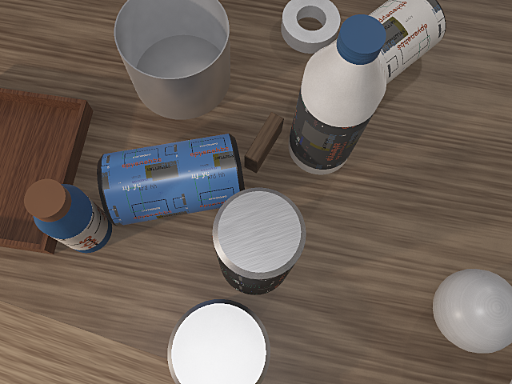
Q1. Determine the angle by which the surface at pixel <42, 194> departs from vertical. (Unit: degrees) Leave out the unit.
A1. 90

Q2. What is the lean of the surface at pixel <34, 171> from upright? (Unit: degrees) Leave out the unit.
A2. 90

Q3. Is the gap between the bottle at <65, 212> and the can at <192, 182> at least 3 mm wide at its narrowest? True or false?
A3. true

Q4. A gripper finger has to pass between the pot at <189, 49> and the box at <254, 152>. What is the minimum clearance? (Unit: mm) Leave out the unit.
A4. 57

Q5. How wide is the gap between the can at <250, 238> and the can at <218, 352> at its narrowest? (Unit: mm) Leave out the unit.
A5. 11

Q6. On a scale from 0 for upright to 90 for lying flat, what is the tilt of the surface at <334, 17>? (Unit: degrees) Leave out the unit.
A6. 90

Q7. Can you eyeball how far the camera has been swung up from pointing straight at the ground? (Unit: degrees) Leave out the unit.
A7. 18

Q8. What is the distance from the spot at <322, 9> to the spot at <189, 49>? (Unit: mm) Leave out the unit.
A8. 149

